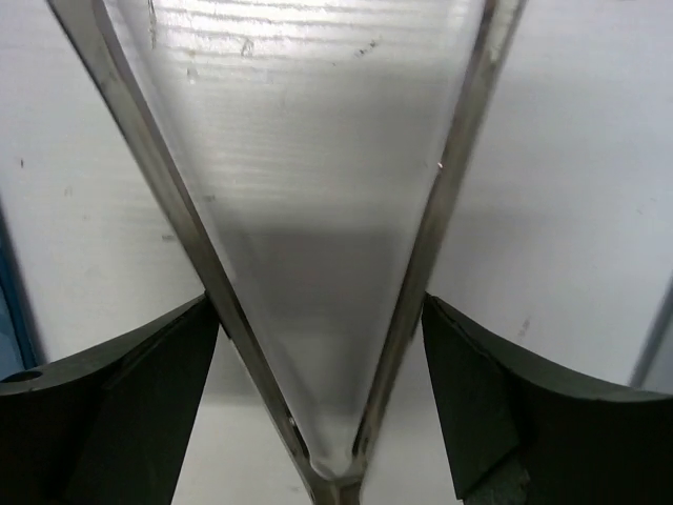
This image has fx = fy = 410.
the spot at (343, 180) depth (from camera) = 13.9 cm.
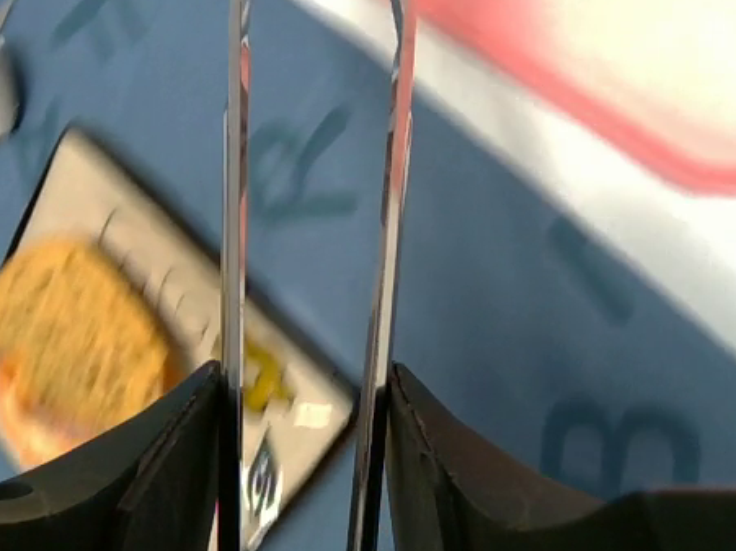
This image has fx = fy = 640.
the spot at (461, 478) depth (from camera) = 8.1 cm.
